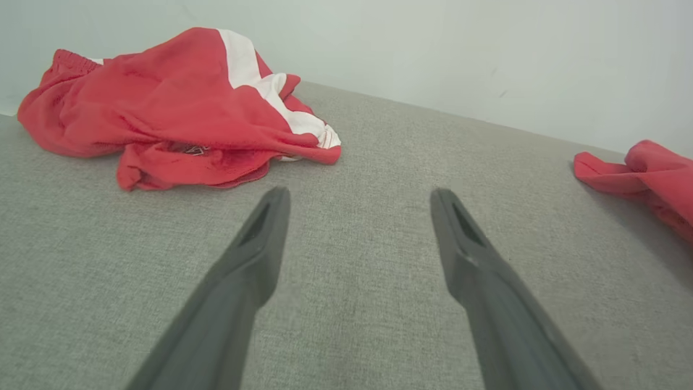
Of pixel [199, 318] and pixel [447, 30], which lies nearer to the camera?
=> Pixel [199, 318]
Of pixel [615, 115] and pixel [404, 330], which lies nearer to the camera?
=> Pixel [404, 330]
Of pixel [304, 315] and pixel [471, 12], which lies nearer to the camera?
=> Pixel [304, 315]
